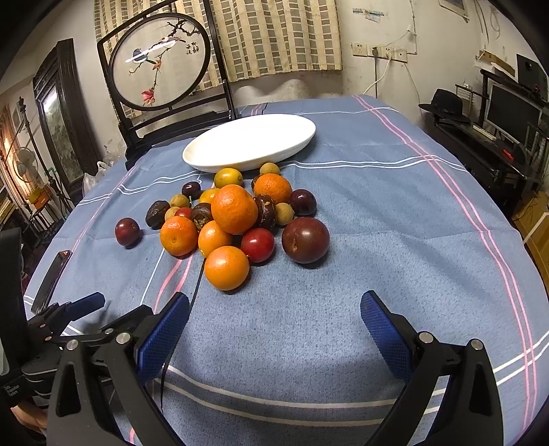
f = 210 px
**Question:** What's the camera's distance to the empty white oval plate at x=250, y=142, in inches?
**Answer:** 15.8 in

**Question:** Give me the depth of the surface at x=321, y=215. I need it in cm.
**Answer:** 22.7 cm

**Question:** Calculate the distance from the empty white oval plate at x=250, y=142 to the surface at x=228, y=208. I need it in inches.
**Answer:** 11.0 in

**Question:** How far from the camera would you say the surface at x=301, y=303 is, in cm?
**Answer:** 16.0 cm

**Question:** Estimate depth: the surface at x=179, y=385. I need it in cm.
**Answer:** 11.8 cm

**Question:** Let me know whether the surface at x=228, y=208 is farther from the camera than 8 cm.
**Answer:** yes

